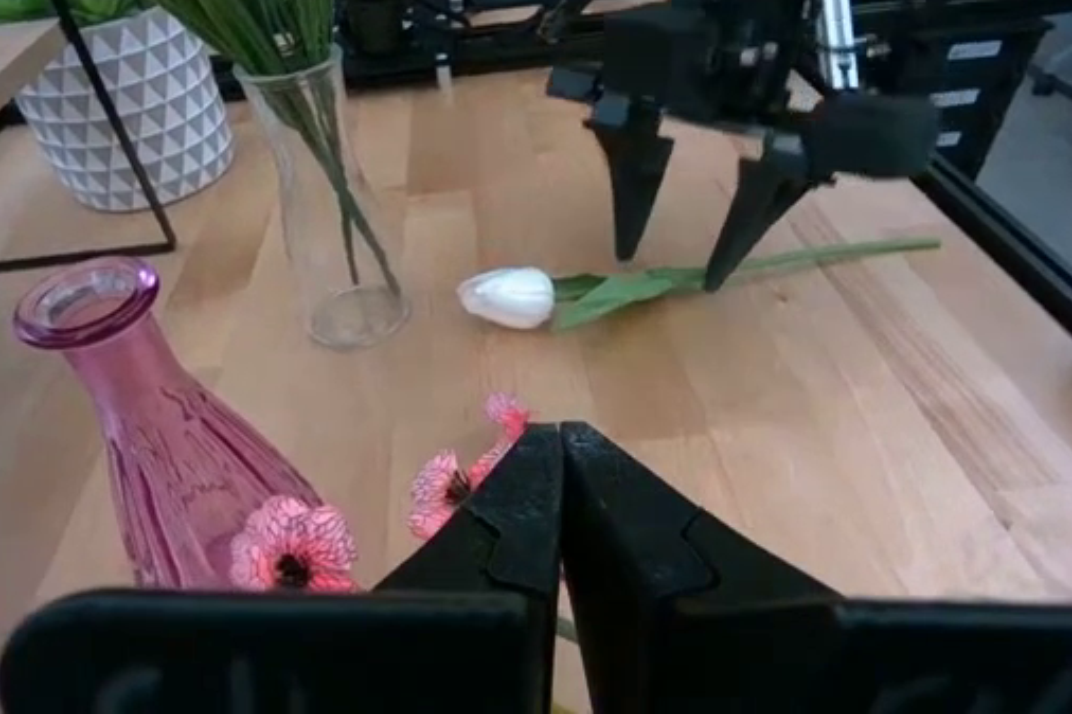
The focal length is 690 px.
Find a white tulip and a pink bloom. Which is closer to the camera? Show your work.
White tulip: at (507, 293), depth ~ 34.6 cm
Pink bloom: at (295, 543), depth ~ 17.4 cm
Compare the depths: 17.4 < 34.6
Answer: pink bloom
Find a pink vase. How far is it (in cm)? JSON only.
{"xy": [198, 467], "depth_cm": 20.5}
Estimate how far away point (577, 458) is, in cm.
9.1
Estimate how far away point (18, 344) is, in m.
0.398
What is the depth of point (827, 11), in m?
0.549
